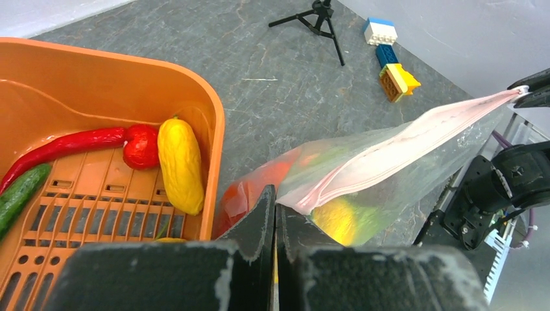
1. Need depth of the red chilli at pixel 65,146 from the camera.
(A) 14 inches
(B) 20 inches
A
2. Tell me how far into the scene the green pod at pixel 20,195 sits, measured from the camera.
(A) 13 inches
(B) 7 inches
A
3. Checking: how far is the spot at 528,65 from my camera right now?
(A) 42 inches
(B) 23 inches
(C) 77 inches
B
